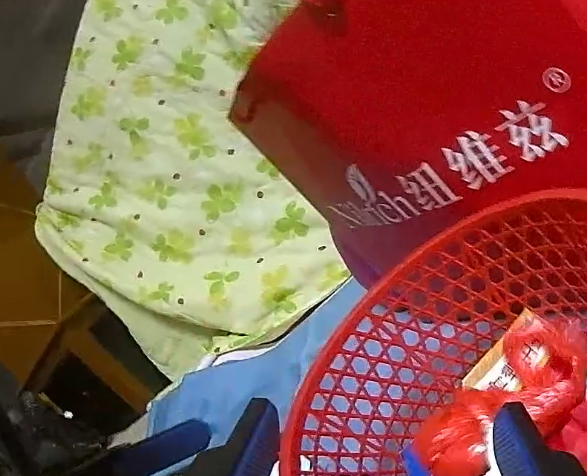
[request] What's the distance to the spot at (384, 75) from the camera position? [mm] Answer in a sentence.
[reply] The distance from the camera to the spot at (384, 75) comes out to 264 mm.
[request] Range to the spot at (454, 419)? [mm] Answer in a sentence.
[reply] In this image, the depth of the spot at (454, 419) is roughly 232 mm.
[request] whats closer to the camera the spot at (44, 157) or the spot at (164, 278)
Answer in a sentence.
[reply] Comparing the spot at (44, 157) with the spot at (164, 278), the nearer to the camera is the spot at (164, 278).
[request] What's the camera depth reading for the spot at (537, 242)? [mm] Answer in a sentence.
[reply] The spot at (537, 242) sits 264 mm from the camera.
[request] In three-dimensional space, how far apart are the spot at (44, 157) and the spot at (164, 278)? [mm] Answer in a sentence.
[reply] Measured point to point, the spot at (44, 157) and the spot at (164, 278) are 3533 mm apart.
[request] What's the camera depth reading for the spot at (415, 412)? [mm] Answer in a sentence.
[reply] The camera sees the spot at (415, 412) at a depth of 309 mm.
